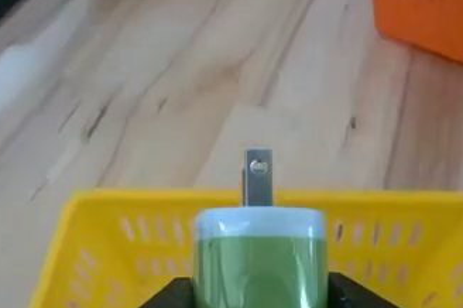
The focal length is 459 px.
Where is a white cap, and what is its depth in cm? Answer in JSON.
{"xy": [259, 222], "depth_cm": 9.1}
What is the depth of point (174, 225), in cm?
18.6
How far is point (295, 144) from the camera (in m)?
0.258
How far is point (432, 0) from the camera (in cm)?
26.1
